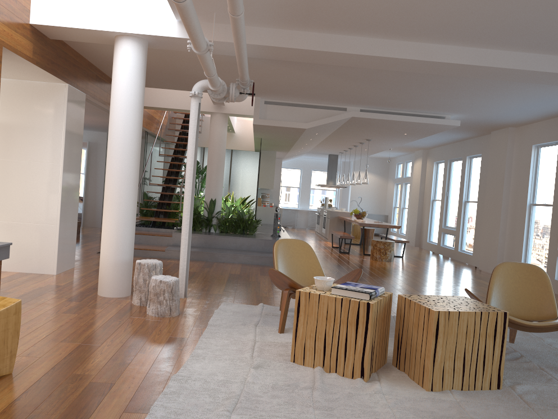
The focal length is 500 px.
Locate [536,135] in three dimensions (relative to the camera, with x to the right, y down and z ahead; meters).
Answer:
(4.32, -1.24, 8.32)

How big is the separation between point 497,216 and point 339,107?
12.0ft

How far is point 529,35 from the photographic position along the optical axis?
15.0ft

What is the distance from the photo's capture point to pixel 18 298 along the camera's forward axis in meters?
4.71

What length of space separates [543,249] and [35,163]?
7554 millimetres

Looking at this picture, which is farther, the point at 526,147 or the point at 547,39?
the point at 526,147

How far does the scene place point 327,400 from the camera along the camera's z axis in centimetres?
287

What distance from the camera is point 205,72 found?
449 centimetres

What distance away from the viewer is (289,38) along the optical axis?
195 inches

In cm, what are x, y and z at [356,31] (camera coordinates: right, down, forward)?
(75, -172, 482)

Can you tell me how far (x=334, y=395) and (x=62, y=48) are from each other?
15.9ft

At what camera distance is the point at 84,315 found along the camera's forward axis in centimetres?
429

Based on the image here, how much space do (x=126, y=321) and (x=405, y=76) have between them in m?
4.22

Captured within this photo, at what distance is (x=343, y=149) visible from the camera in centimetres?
1377

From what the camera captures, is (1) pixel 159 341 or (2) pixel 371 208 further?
(2) pixel 371 208

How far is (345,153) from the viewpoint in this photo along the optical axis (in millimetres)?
14901

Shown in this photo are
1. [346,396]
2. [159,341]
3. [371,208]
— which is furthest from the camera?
[371,208]

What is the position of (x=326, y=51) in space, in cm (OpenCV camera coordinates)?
(48, -158, 498)

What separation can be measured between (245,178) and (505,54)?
915 cm

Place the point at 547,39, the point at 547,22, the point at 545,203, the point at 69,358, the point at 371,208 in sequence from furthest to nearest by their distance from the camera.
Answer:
the point at 371,208
the point at 545,203
the point at 547,39
the point at 547,22
the point at 69,358

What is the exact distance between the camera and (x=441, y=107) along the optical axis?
7.70 m

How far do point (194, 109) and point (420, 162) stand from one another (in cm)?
999

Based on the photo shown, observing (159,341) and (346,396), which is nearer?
(346,396)
